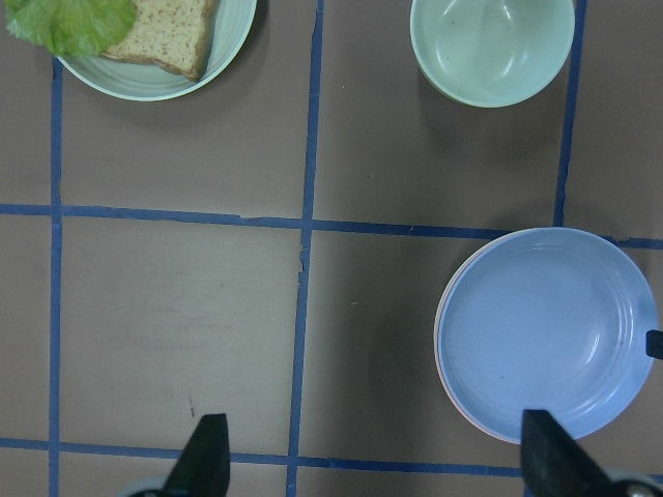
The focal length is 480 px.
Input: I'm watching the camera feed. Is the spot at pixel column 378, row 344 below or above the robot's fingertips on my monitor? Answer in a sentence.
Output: In the camera image, the spot at pixel column 378, row 344 is above the robot's fingertips.
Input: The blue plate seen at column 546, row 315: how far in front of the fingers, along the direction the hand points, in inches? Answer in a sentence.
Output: The along-axis distance from the fingertips to the blue plate seen at column 546, row 315 works out to 11.9 in.
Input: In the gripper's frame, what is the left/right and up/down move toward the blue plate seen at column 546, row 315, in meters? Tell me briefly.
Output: It's 0.194 m right and 0.038 m down.
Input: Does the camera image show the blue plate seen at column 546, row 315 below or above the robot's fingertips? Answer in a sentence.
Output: In the camera image, the blue plate seen at column 546, row 315 is above the robot's fingertips.
